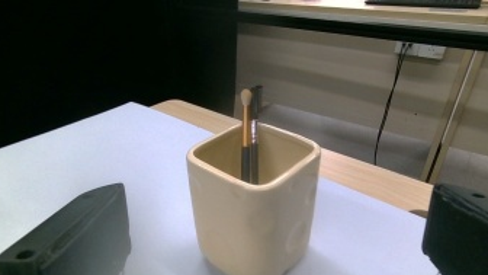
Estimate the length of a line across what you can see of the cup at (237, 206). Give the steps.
True span ≈ 9.6 cm
Endpoints: (193, 206), (314, 206)
Apparent span = 314 - 193 = 121 px
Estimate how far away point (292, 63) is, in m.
1.532
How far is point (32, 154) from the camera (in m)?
0.458
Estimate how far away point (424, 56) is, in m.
1.199
